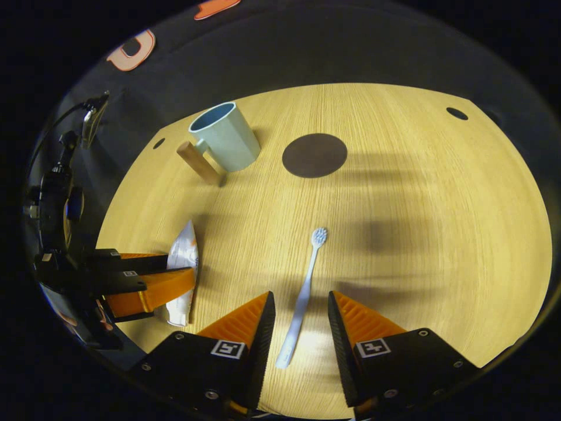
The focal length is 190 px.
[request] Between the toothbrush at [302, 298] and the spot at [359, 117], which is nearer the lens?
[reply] The toothbrush at [302, 298].
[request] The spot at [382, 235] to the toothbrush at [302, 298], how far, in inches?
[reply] ~4.3 inches.
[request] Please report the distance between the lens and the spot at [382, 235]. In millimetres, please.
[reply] ~173 millimetres.
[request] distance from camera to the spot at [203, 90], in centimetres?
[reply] ~42.1 centimetres.
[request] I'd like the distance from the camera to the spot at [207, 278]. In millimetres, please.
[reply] ~214 millimetres.
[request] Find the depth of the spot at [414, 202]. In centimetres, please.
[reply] ~17.6 centimetres.
